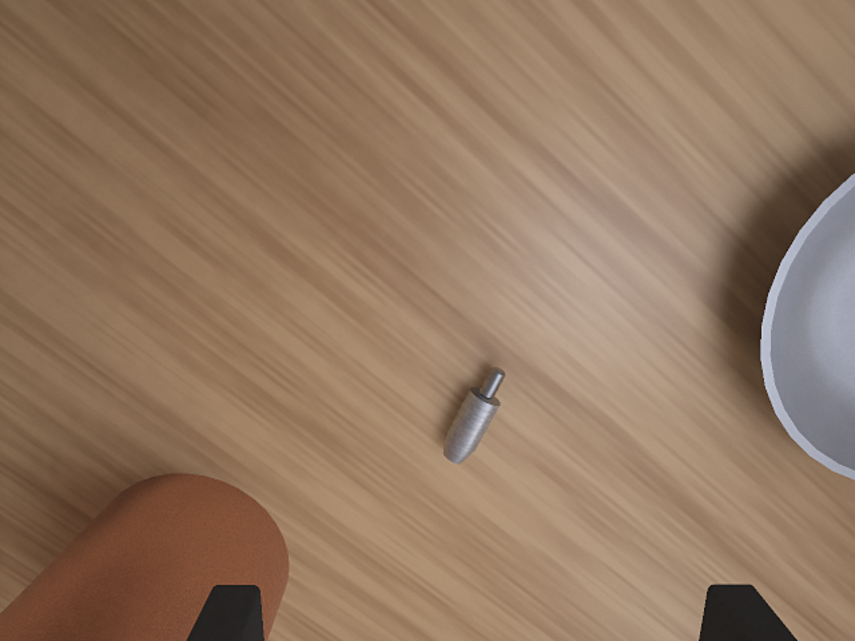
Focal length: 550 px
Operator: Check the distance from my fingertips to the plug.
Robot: Approximately 4.1 inches
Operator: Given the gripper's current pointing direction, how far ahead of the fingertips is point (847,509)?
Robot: Approximately 4.4 inches
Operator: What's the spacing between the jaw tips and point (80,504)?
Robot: Approximately 7.5 inches
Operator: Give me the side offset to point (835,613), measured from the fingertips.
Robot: 6.2 inches right
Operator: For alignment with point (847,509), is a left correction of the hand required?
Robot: No
